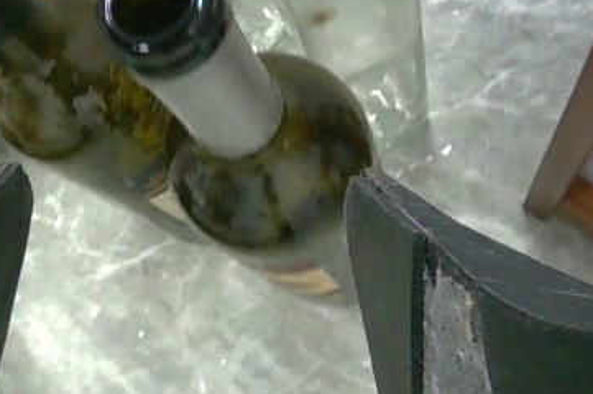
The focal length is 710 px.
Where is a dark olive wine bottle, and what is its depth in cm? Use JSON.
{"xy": [271, 156], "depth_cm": 21.4}
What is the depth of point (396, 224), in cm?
10.7
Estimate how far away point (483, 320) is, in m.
0.073
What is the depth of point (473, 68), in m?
0.428
